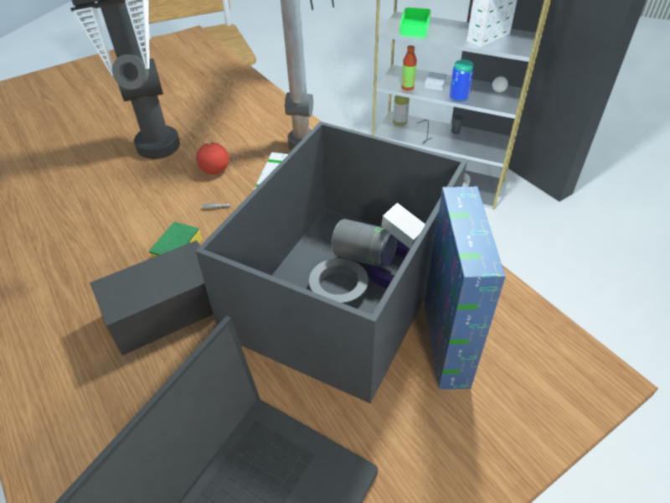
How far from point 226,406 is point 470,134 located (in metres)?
1.83

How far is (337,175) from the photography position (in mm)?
1138

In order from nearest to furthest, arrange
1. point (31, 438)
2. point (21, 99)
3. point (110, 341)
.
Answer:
point (31, 438) < point (110, 341) < point (21, 99)

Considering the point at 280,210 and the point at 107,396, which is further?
the point at 280,210

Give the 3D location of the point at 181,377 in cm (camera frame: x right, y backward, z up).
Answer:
(-19.5, -69.2, -16.0)

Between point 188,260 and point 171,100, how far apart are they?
758 mm

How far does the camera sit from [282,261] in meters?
1.11

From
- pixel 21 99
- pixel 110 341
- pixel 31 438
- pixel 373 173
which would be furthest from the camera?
pixel 21 99

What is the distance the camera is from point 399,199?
1.10m

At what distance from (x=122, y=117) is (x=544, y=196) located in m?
1.75

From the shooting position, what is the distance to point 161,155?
1.36 meters

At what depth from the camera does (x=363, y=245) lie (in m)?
1.02

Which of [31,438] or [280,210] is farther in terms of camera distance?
[280,210]

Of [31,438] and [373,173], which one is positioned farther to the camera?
[373,173]

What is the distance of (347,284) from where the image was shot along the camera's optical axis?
3.487 ft

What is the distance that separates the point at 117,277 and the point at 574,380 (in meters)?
0.81

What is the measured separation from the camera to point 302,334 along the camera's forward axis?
0.84 metres

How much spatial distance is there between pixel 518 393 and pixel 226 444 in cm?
47.6

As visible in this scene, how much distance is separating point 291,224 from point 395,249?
21.3cm

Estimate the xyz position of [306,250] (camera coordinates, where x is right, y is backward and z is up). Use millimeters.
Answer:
(-58, -1131, 3)

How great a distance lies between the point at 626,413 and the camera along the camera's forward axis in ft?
2.84

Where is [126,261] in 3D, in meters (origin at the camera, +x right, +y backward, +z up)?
(-0.430, -1.122, -0.020)

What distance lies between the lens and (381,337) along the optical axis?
2.616 feet
